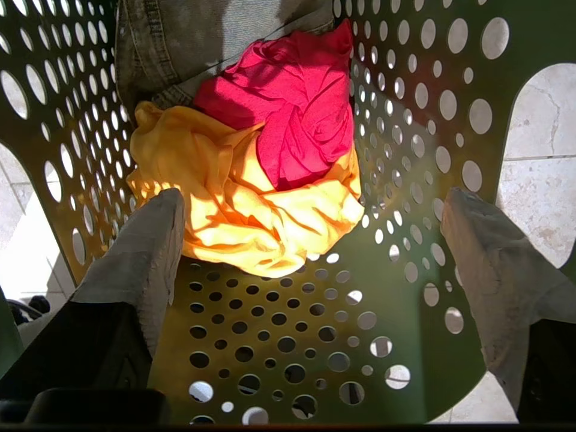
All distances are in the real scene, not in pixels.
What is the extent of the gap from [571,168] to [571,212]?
66mm

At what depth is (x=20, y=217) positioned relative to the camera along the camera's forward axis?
24.04 inches

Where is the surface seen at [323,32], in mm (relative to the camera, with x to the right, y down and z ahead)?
(31, -158, 331)

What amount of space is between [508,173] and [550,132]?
0.065 metres

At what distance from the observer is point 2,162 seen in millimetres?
570

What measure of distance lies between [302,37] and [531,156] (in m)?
0.344

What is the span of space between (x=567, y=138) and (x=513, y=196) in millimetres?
91

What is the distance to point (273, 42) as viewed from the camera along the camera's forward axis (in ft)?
1.088

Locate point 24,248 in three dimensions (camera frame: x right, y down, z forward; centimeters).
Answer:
(-43.9, 5.3, 63.1)

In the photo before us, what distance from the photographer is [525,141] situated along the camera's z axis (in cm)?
47.7

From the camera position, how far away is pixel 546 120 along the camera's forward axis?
46.6 centimetres

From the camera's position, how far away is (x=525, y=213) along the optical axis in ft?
1.711

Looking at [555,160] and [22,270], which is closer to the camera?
[555,160]

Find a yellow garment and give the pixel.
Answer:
[233,204]

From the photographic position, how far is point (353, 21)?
1.017 ft

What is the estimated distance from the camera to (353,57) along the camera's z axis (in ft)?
1.058
